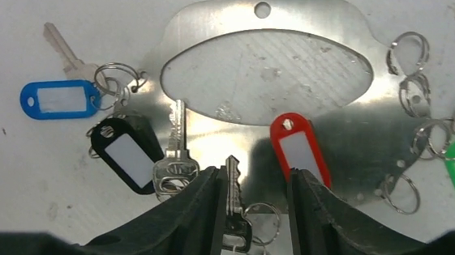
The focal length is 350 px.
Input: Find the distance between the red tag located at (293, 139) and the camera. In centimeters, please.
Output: Roughly 18.9 cm from the viewpoint.
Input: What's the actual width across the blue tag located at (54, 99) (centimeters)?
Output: 2.1 cm
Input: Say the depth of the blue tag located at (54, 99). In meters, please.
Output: About 0.204 m.
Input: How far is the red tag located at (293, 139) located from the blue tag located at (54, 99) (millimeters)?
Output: They're about 140 mm apart.
